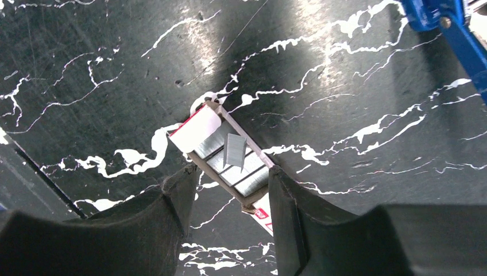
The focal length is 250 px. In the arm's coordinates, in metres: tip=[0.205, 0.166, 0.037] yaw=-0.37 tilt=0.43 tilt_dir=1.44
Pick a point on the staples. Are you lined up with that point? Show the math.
Staples: at (221, 141)
Going straight down, the gripper lands at: (233, 157)
Gap right in the picture ~ -0.008 m
Gap up in the picture ~ 0.011 m
Picture right, in the arm's axes = (cos(yaw), sin(yaw)) = (cos(-0.37), sin(-0.37)) = (0.932, -0.362)
Picture up, in the arm's axes = (-sin(yaw), cos(yaw)) = (0.362, 0.932)
Move = gap right * picture right + gap up * picture up = -0.008 * (0.932, -0.362) + 0.011 * (0.362, 0.932) = (-0.003, 0.013) m
Target = tip + move = (0.205, 0.166) + (-0.003, 0.013) = (0.202, 0.179) m
Distance to move = sqrt((-0.003)**2 + 0.013**2) = 0.013 m
Lined up (within 0.02 m)? 0.013 < 0.02, so yes
